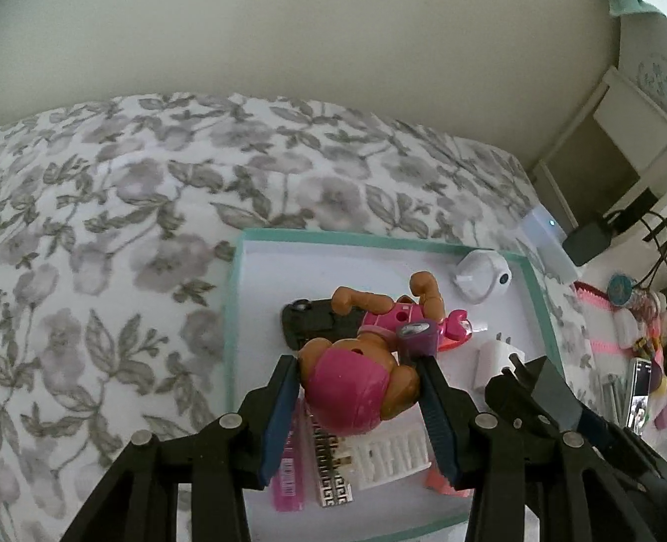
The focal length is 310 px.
[request] the depth at the spot at pixel (306,328)?
A) 12 centimeters B) 20 centimeters C) 33 centimeters D) 7 centimeters
[reply] B
[request] Which is nearer in depth, the spot at pixel (153,204) or the spot at pixel (165,393)?
A) the spot at pixel (165,393) B) the spot at pixel (153,204)
[reply] A
[request] Quick one: depth of the spot at pixel (171,152)?
A) 29 centimeters B) 14 centimeters
[reply] A
[request] What's the range from the camera to the spot at pixel (197,358)?
A) 9 centimeters B) 6 centimeters C) 13 centimeters D) 20 centimeters
[reply] D
[request] Estimate the distance from the camera to the spot at pixel (198,313).
A) 13 centimeters B) 22 centimeters C) 37 centimeters D) 61 centimeters
[reply] B
[request] In this image, is the spot at pixel (204,300) over 55 centimeters away from the camera?
A) Yes B) No
[reply] B
